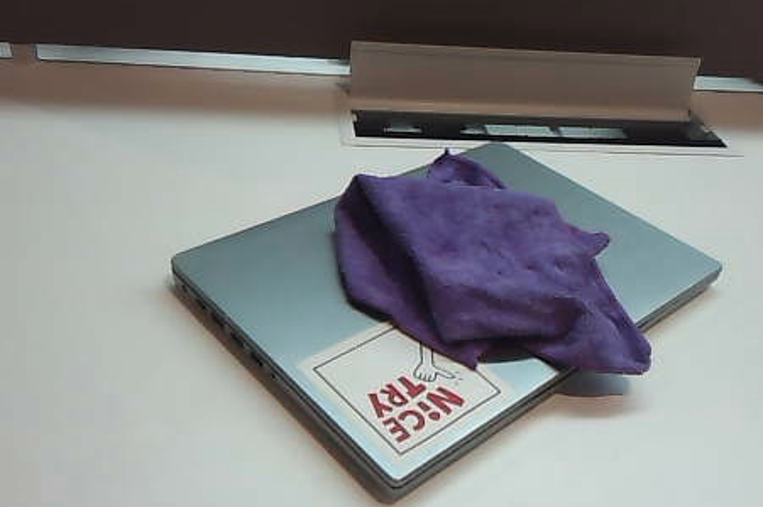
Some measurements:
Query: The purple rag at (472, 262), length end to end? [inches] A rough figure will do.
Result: 9in
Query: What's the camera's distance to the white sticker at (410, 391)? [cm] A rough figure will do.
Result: 43cm
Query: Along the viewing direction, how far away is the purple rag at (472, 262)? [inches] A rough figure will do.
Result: 19in
